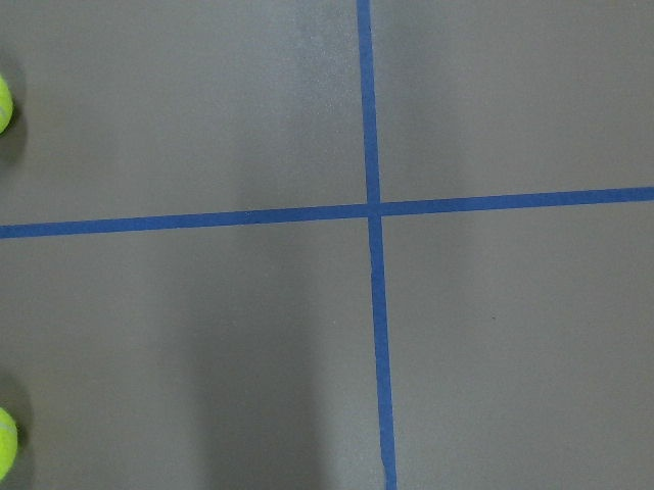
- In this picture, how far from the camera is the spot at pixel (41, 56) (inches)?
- 14.7 inches
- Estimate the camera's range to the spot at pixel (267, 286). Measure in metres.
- 0.353 metres
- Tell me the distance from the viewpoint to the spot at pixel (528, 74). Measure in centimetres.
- 35.3 centimetres
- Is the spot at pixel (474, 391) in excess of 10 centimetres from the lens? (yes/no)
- Yes
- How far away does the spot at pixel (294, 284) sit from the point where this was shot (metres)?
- 0.352 metres
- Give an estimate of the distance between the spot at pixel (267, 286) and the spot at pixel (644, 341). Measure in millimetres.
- 276 millimetres
